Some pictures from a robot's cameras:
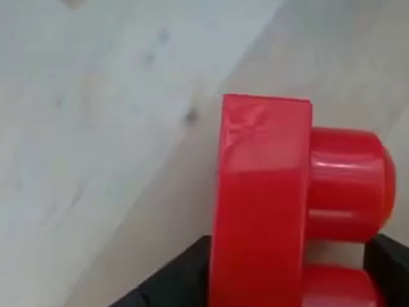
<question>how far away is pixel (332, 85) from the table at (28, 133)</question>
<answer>About 87mm</answer>
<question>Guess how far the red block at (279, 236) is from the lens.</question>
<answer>About 82mm</answer>
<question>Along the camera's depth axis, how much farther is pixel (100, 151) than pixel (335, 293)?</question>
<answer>About 35mm</answer>
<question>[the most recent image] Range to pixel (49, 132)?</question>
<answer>About 122mm</answer>
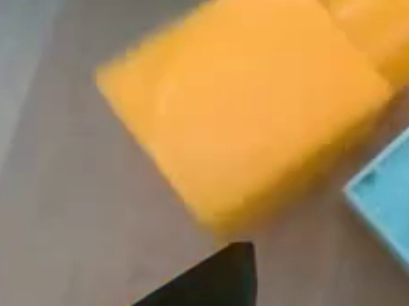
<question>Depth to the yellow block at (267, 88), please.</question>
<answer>About 100mm</answer>
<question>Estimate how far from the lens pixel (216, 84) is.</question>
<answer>About 102mm</answer>
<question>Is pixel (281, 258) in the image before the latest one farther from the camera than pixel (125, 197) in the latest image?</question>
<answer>No</answer>
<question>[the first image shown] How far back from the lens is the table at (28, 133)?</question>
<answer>About 122mm</answer>
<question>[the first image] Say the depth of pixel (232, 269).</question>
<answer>About 82mm</answer>
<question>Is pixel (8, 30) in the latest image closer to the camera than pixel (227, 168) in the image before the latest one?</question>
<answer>No</answer>
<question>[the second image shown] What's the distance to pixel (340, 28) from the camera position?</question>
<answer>About 101mm</answer>
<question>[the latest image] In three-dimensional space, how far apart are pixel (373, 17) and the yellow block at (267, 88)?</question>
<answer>About 23mm</answer>
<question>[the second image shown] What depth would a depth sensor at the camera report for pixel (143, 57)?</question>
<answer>About 104mm</answer>
